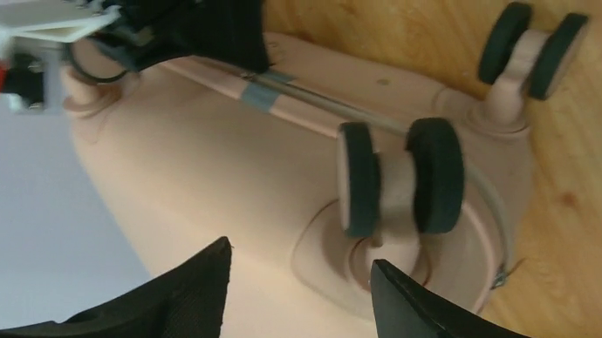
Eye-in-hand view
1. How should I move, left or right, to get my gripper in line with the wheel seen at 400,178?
right
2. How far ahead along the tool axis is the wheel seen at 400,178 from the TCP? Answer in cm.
4.8 cm
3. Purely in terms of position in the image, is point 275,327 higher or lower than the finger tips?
lower
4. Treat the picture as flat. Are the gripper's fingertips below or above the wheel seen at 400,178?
below
